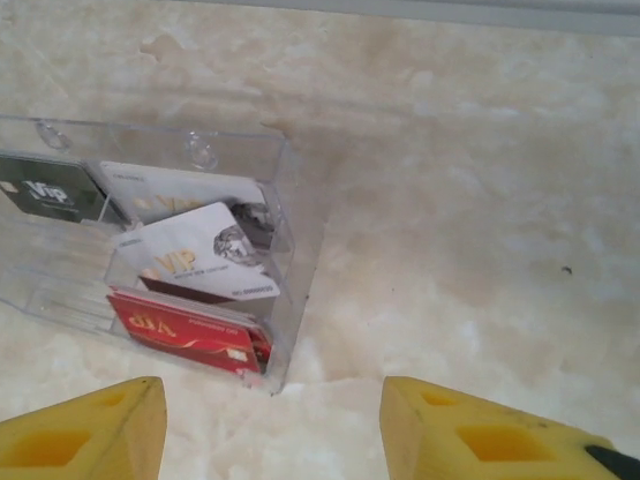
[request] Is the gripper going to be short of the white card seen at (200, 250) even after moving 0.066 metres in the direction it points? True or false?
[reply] true
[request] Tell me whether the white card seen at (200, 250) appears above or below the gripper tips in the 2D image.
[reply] above
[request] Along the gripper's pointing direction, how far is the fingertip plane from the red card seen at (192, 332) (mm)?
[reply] 121 millimetres
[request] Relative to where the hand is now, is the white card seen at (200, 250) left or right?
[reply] left
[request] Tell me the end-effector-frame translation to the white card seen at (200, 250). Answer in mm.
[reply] left: 34 millimetres, down: 33 millimetres and forward: 123 millimetres
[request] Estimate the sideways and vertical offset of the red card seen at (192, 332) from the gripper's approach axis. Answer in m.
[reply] left: 0.041 metres and down: 0.080 metres
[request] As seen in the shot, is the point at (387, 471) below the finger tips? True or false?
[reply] true
